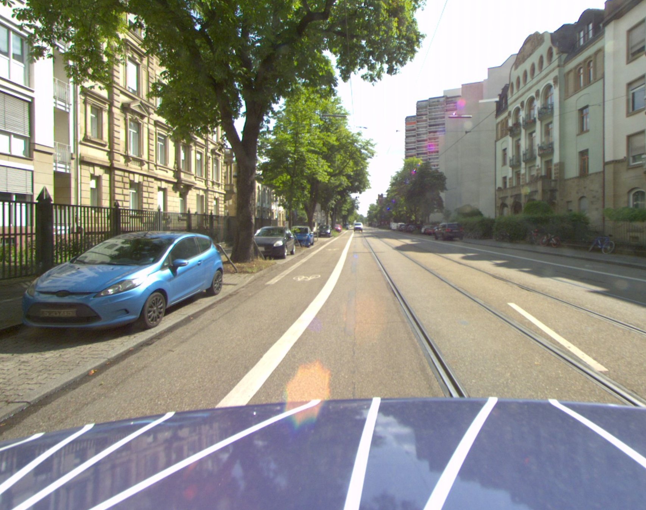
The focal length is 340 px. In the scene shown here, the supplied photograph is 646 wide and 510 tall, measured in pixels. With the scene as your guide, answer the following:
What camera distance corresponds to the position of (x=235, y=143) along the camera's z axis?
11.4 meters

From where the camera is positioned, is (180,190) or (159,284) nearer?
(159,284)

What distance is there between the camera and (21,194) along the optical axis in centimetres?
1646

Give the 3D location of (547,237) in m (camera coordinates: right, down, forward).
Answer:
(13.95, -1.03, 19.31)

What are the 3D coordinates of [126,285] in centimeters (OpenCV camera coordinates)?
(-282, 41, 569)

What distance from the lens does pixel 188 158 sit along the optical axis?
29959 millimetres

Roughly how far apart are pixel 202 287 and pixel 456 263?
9.73 m

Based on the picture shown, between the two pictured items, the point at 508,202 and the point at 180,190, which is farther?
the point at 508,202

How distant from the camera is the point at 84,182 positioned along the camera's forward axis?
775 inches

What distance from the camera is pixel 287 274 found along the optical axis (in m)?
12.4

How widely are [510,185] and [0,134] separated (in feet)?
130

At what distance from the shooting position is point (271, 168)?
821 inches

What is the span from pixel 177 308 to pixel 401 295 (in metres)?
4.49

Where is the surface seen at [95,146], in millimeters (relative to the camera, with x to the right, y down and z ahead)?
(-11866, -5859, 20168)

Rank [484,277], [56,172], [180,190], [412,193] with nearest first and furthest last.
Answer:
[484,277] → [56,172] → [180,190] → [412,193]

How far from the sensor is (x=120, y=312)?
5494 mm

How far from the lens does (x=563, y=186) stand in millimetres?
26241

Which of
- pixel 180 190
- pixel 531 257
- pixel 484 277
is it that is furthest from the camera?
pixel 180 190

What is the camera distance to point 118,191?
21848 millimetres

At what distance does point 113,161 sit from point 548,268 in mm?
23005

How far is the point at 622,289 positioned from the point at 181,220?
55.8 ft

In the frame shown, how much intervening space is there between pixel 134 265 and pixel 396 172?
71.1 meters
